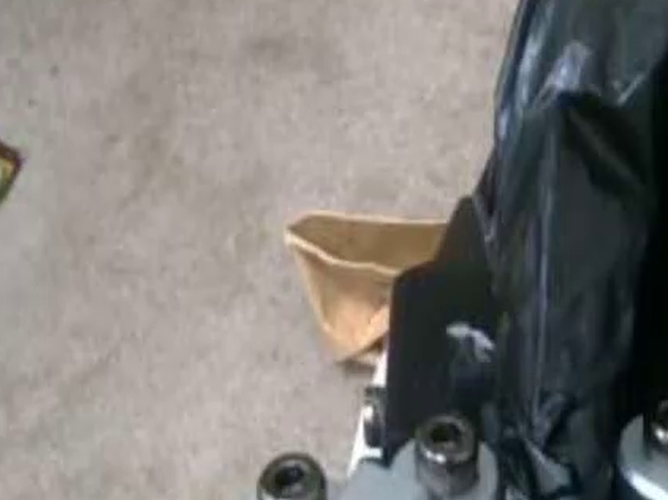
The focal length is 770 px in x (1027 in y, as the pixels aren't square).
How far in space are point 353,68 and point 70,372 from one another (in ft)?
0.978

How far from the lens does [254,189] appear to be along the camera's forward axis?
630 millimetres

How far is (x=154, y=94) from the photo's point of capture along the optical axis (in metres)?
0.713

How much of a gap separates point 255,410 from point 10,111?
0.368 m

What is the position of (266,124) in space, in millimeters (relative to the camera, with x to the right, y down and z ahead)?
(-57, -81, 666)

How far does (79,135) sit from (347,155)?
0.247m

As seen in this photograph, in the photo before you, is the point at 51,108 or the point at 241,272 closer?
the point at 241,272

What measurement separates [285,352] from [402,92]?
0.209 metres

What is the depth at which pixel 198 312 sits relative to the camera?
22.70 inches

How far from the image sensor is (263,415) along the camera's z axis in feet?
1.709

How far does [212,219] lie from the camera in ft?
2.041

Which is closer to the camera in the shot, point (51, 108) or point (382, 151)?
point (382, 151)

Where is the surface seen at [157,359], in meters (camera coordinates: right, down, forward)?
(-0.125, 0.058, 0.562)

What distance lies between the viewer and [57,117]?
0.721 metres

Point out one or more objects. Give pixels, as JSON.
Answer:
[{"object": "crinkled bag", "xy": [599, 176]}]

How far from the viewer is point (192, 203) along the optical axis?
2.081 feet

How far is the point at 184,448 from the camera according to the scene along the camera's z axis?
1.711 ft
